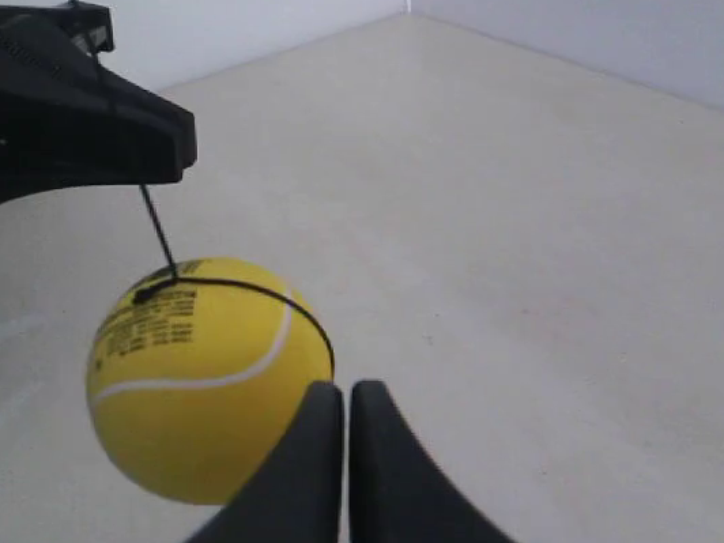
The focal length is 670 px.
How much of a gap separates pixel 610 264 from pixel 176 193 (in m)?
0.379

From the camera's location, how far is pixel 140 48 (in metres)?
0.768

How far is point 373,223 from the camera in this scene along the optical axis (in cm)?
53.4

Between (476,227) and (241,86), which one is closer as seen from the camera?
(476,227)

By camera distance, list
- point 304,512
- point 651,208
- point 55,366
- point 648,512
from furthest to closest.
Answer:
point 651,208 > point 55,366 > point 648,512 > point 304,512

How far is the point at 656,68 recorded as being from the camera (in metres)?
0.659

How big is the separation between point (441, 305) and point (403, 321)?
29 millimetres

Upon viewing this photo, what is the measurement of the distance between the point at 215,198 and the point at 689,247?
384 millimetres

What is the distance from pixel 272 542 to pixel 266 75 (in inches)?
32.41

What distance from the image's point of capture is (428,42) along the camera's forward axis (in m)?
0.871

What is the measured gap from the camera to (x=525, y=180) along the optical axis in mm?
563

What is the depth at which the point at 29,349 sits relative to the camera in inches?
17.99

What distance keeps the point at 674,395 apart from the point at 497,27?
1.922ft

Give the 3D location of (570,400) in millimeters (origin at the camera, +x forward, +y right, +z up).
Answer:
(366, 112, -69)

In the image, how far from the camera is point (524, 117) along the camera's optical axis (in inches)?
26.01

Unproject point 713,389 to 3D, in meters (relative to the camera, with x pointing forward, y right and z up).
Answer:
(0.362, 0.186, -0.062)

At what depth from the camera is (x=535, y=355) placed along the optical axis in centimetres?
39.7

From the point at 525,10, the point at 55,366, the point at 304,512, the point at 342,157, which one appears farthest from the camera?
the point at 525,10

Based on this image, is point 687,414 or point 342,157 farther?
point 342,157

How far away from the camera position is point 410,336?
422 mm

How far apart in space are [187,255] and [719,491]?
1.269ft

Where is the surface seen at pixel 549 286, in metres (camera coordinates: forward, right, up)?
(0.446, 0.124, -0.010)

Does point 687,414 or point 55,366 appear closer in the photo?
point 687,414
